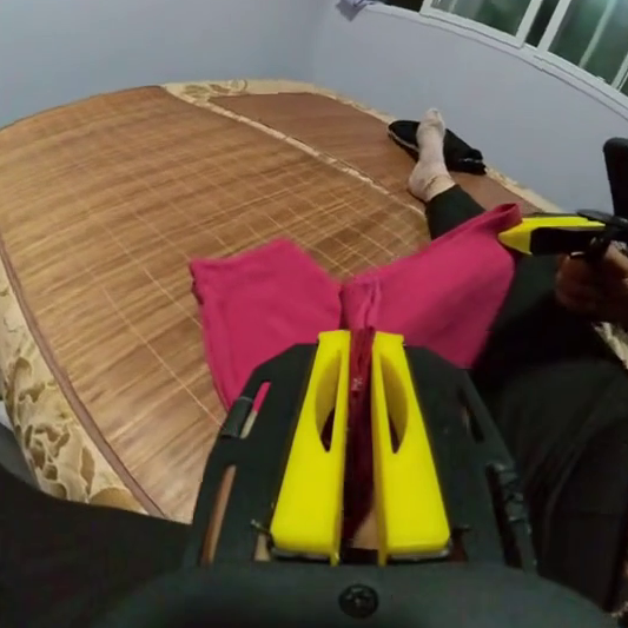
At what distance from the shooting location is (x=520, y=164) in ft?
6.512

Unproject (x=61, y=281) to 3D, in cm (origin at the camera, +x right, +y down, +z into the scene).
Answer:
(-42.6, -6.3, 47.5)

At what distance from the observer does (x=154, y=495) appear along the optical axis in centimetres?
30.5

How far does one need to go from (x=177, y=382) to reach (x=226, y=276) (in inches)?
7.62

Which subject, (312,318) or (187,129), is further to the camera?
(187,129)

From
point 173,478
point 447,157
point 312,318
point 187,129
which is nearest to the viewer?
point 173,478

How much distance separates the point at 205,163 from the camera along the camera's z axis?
838 mm

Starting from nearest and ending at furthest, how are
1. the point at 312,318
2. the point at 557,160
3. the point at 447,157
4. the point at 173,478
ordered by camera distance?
the point at 173,478 → the point at 312,318 → the point at 447,157 → the point at 557,160

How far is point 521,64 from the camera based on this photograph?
1672 mm

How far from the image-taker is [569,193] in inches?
72.11

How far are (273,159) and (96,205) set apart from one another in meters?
0.505

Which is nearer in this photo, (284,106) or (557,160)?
(284,106)

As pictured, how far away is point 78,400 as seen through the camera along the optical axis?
353 millimetres

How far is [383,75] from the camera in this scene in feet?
7.644

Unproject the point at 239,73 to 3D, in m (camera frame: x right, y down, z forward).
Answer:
(-0.614, -1.835, 2.172)

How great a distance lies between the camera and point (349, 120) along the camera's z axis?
142.7 cm

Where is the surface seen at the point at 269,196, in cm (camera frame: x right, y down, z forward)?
(-11.0, -28.1, 77.3)

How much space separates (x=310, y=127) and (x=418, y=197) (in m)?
0.575

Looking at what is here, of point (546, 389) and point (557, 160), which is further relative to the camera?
point (557, 160)

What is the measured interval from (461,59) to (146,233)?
2585 millimetres

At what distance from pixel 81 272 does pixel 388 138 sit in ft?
4.318

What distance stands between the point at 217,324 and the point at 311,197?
479 mm

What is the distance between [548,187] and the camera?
1921mm
